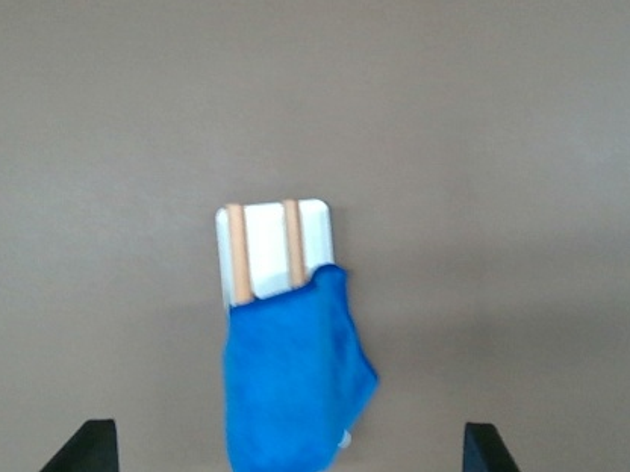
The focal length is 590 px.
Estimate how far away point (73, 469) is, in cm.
12.7
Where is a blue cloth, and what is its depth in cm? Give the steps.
Location: (300, 380)
Opposite edges: (267, 298), (318, 471)
Span in pixels = √((318 − 267)² + (471 − 298)²) = 180 px
Real span ≈ 14.7 cm
Distance = focal length × real span / span in pixels = 590 × 14.7 / 180 = 48.2 cm
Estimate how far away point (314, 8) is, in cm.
58.1
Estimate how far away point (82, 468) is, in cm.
13.1
